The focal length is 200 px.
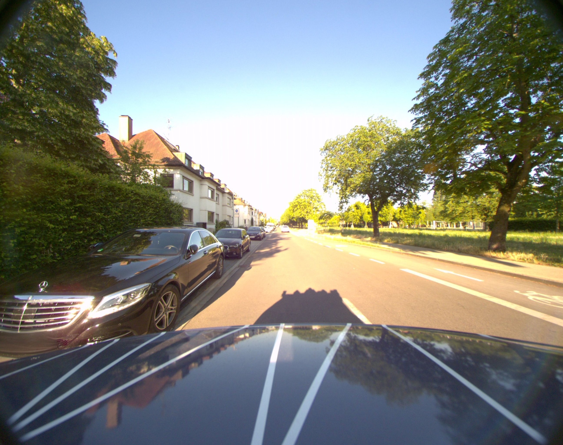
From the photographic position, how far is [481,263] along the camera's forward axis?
7135 mm

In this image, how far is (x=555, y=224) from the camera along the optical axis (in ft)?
92.9

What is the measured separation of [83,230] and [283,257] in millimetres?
7509

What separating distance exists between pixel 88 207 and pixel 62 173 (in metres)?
1.09

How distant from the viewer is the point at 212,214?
85.1 feet

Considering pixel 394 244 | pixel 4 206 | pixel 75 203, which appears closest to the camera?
pixel 4 206

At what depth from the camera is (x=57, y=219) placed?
205 inches

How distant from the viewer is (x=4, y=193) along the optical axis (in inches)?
162

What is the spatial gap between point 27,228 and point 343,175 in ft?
60.6

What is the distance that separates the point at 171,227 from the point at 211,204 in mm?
14500

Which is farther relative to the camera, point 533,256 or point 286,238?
point 286,238

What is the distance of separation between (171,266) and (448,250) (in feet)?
39.9

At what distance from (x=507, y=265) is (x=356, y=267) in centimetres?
493

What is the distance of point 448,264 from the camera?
23.6 feet

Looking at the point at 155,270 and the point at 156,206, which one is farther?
the point at 156,206

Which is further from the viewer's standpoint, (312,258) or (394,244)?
(394,244)

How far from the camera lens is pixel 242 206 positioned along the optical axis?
51.1m

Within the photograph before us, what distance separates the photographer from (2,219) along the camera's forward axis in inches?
164

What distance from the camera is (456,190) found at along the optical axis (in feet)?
26.8

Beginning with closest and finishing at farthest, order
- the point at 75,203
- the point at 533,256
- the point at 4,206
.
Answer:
the point at 4,206 < the point at 75,203 < the point at 533,256

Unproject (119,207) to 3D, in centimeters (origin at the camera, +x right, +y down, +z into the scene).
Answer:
(-596, -61, 721)

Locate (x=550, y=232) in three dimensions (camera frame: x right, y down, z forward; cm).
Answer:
(3316, 101, 2448)

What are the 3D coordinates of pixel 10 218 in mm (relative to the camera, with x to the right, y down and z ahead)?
(-5878, -132, 4267)
